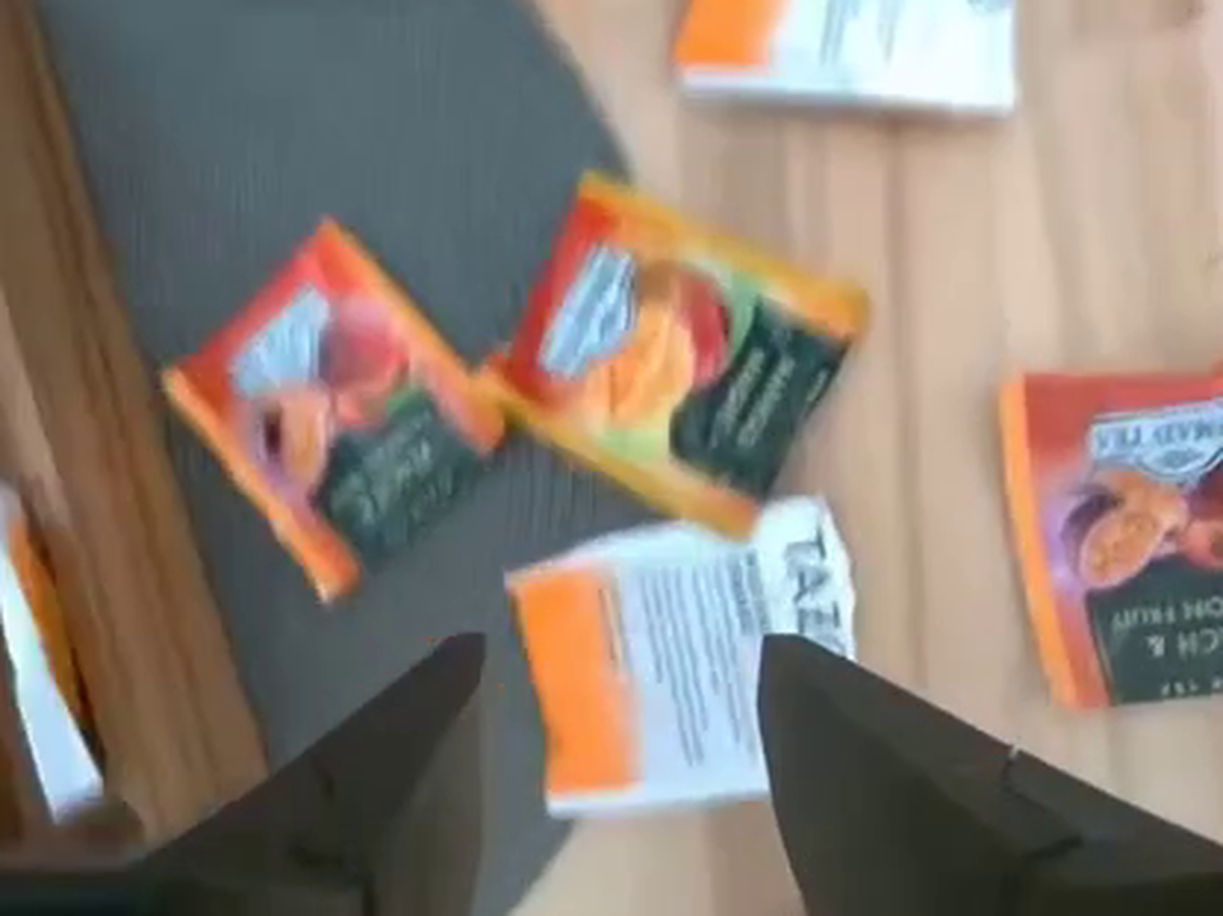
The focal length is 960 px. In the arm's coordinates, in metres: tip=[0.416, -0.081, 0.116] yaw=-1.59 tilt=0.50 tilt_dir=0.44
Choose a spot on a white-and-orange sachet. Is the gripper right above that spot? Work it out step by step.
White-and-orange sachet: at (661, 661)
Going straight down, the gripper lands at: (705, 632)
Offset right in the picture ≈ -0.011 m
Offset up in the picture ≈ -0.007 m
Picture right, in the arm's axes = (cos(yaw), sin(yaw)) = (cos(-1.59), sin(-1.59)) = (-0.019, -1.000)
Picture up, in the arm's axes = (-sin(yaw), cos(yaw)) = (1.000, -0.019)
Move = offset right * picture right + offset up * picture up = -0.011 * (-0.019, -1.000) + (-0.007) * (1.000, -0.019) = (-0.007, 0.011) m
Target = tip + move = (0.416, -0.081) + (-0.007, 0.011) = (0.409, -0.070) m
Length of the move = sqrt((-0.007)^2 + 0.011^2) = 0.013 m
Lined up (within 0.02 m)? 0.013 < 0.02, so yes
